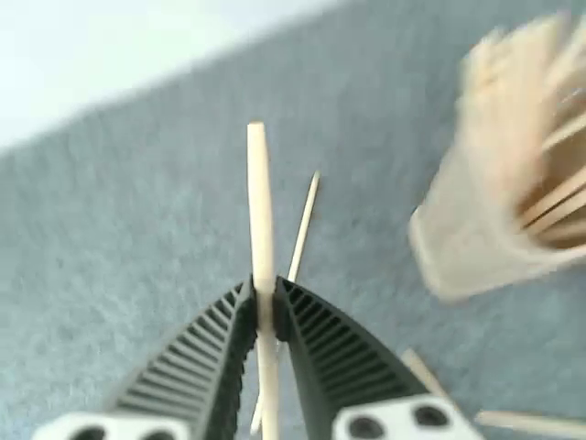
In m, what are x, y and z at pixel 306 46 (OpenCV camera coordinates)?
(0.014, -0.160, 0.380)

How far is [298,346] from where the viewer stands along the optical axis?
0.093m

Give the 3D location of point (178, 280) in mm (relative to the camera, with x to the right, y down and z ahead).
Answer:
(-93, 49, 341)

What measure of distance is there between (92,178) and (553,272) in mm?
386

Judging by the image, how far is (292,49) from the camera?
1.253 feet

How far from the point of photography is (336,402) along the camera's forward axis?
74mm

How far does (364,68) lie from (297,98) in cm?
6.5

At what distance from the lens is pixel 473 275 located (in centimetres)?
23.5

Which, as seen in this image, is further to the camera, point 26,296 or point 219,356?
point 26,296

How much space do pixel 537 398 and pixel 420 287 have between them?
103 mm

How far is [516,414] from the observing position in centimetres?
27.5

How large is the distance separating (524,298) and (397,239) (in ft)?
0.314

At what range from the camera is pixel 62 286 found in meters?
0.356

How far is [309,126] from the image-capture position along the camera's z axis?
14.17 inches

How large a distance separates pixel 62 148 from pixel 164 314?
0.637 ft

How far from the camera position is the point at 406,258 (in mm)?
315

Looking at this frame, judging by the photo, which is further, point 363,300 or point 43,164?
point 43,164

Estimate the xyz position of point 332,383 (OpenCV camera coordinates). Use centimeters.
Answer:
(0.8, 3.1, 7.8)

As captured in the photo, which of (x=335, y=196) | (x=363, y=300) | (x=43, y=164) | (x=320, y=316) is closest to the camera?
(x=320, y=316)

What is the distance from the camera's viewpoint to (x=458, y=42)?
359 millimetres

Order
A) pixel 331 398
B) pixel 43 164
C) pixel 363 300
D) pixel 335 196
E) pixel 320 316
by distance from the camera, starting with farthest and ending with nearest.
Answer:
1. pixel 43 164
2. pixel 335 196
3. pixel 363 300
4. pixel 320 316
5. pixel 331 398

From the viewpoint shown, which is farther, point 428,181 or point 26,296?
point 26,296
